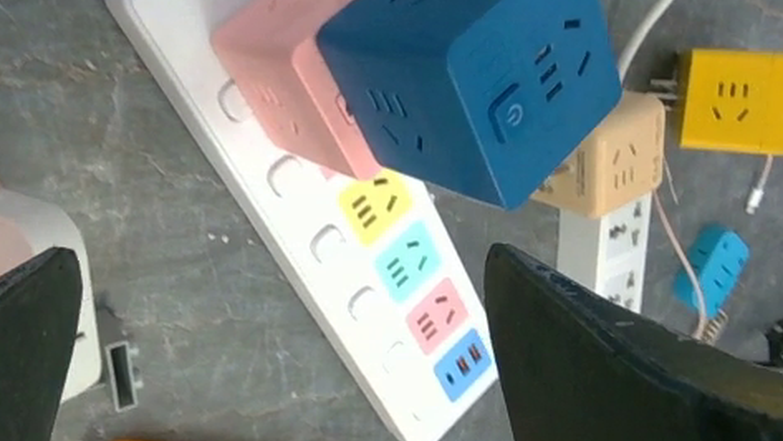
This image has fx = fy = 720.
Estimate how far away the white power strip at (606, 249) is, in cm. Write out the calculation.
True span: about 5.7 cm
Edges: (558, 244), (645, 254)
Apparent span = sqrt((645 - 558)^2 + (254 - 244)^2) = 88 px
Depth = focal length * true span / apparent span = 720 * 5.7 / 88 = 46.6 cm
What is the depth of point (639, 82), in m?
0.462
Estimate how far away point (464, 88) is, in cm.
18.4
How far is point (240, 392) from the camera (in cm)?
36.2
